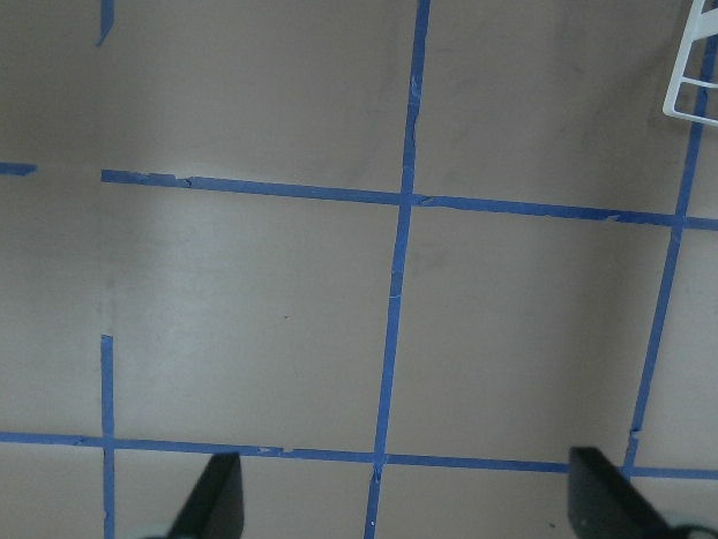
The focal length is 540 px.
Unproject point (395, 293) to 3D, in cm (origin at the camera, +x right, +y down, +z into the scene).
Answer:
(3.2, 2.1, 46.7)

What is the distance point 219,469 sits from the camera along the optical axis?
13.4 cm

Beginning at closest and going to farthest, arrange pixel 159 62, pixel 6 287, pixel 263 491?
pixel 159 62
pixel 6 287
pixel 263 491

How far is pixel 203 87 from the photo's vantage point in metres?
0.428

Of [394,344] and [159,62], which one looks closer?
[159,62]

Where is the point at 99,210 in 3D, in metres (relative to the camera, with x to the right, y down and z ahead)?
(-0.214, -0.049, 0.445)

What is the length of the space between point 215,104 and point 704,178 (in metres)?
0.415

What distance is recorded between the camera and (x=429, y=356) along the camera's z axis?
0.480 m

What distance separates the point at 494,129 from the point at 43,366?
438mm

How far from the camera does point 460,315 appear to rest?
0.473 m

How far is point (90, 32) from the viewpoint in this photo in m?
0.417

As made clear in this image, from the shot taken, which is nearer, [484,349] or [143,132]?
[143,132]

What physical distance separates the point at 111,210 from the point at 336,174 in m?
0.189

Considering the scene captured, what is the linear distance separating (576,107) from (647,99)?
0.194 feet

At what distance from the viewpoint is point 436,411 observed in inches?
19.30

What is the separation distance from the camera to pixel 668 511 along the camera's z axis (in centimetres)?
51.8

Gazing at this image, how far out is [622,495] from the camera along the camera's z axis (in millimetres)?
117

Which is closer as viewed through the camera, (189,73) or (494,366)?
(189,73)

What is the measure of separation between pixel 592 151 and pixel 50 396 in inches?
20.29

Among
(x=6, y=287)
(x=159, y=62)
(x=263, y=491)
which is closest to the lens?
(x=159, y=62)

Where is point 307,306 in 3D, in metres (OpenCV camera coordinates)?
(-0.045, 0.032, 0.467)

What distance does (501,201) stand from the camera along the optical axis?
1.489ft

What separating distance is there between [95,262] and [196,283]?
0.282 ft
